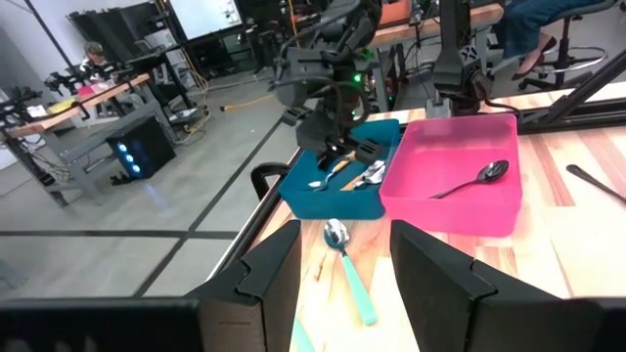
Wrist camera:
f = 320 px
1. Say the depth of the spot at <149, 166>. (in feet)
10.3 ft
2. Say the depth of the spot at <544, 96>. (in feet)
2.2 ft
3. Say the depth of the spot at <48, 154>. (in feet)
9.9 ft
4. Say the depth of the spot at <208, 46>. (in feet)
17.6 ft
